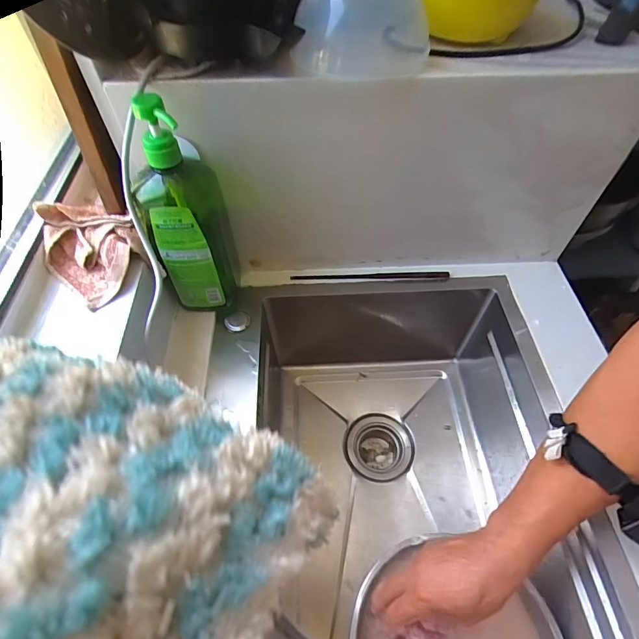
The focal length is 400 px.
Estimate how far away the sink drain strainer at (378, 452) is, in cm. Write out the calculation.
Edges: (343, 447), (414, 447)
Actual size ~ 12.7 cm
Size in the image = 414 - 343 = 71 px
Distance = focal length * actual size / size in the image = 400 * 12.7 / 71 = 71.5 cm
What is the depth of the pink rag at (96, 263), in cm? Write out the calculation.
Edges: (45, 256), (146, 256)
Actual size ~ 11.9 cm
Size in the image = 146 - 45 = 101 px
Distance = focal length * actual size / size in the image = 400 * 11.9 / 101 = 47.1 cm
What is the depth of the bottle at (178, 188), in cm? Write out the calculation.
Edges: (140, 91), (224, 308)
Actual size ~ 28.2 cm
Size in the image = sqrt((224 - 140)**2 + (308 - 91)**2) = 233 px
Distance = focal length * actual size / size in the image = 400 * 28.2 / 233 = 48.4 cm
